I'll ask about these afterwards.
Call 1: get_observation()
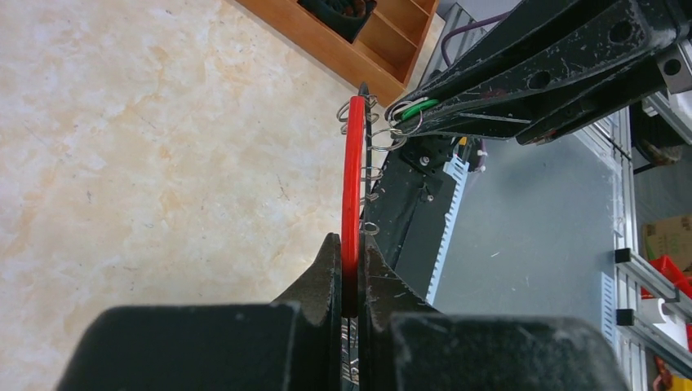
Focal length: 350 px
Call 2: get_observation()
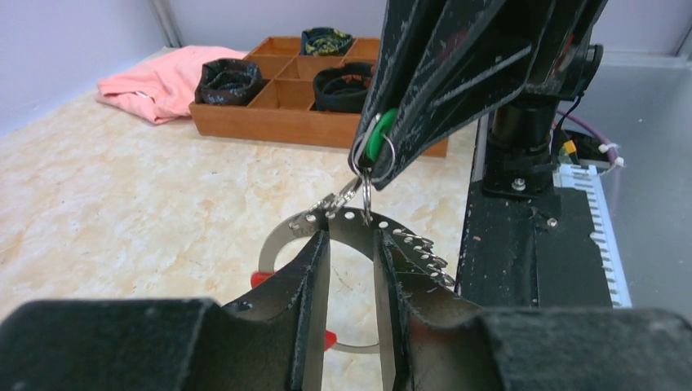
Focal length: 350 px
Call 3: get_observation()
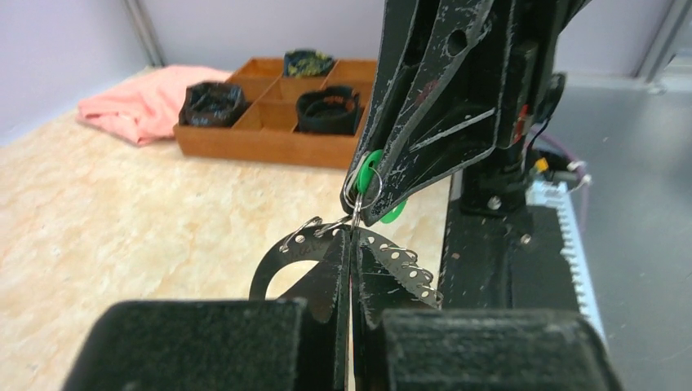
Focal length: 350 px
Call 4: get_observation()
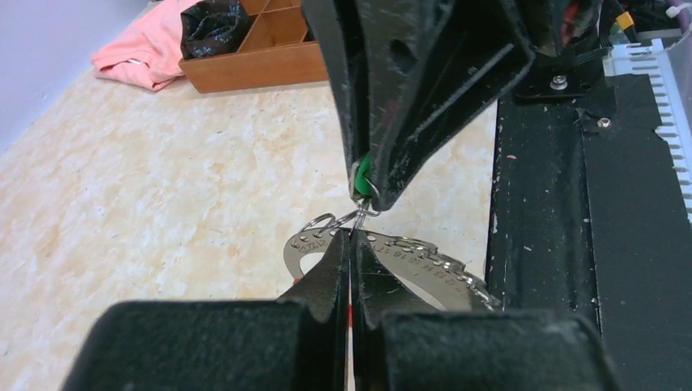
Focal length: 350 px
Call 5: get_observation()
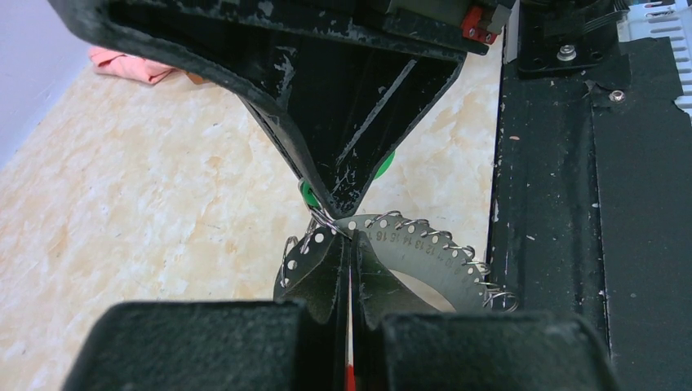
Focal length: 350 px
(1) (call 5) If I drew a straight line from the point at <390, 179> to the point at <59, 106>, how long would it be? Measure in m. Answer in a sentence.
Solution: The segment joining the point at <390, 179> and the point at <59, 106> has a length of 0.622 m.
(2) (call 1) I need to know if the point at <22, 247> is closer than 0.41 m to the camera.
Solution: Yes
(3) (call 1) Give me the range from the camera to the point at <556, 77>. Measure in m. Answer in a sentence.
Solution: The point at <556, 77> has a depth from the camera of 0.154 m.
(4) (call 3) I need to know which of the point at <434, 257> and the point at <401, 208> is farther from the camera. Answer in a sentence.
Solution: Depth comparison of the point at <434, 257> and the point at <401, 208>: the farther is the point at <434, 257>.
